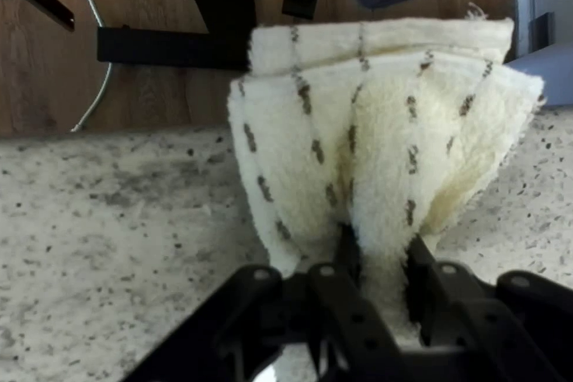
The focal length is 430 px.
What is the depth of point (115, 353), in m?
0.18
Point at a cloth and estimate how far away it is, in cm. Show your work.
Pixel: (383, 108)
Endpoints: (251, 70), (477, 193)
Size in the image = √((477 - 251)² + (193 - 70)²) = 257 px
Real size ≈ 9.0 cm
Distance from the camera = focal length · real size / size in the image = 430 · 9.0 / 257 = 15.1 cm
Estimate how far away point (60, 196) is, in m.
0.17
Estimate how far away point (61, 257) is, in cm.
17.2
